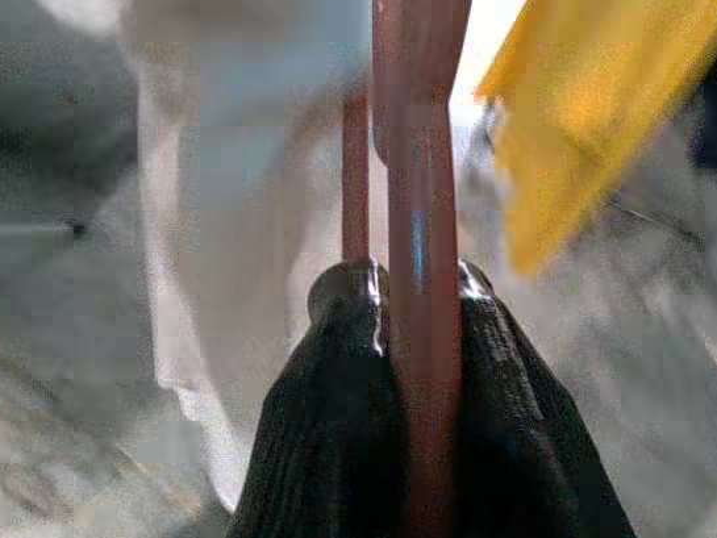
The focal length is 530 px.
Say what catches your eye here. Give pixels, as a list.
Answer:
- pink hanger (417,220)

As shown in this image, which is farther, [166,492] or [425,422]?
[166,492]

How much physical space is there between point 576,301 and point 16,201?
104.1 centimetres

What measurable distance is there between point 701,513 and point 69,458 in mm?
932

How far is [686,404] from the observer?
87.6 centimetres

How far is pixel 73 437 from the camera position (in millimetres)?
745

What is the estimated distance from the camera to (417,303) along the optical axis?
2.43 inches

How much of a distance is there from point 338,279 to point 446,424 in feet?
0.085

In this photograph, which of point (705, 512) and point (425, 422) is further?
point (705, 512)

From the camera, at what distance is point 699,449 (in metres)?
0.840

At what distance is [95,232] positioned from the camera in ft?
3.112

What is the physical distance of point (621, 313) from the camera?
96.7 cm

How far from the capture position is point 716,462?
833 millimetres

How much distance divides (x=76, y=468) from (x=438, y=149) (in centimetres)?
81.7

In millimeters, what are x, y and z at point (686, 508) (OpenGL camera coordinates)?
(503, -368, -797)

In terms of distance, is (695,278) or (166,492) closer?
(166,492)

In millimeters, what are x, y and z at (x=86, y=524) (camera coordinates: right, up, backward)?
(-351, -329, -684)

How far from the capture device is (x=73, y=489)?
2.312 ft
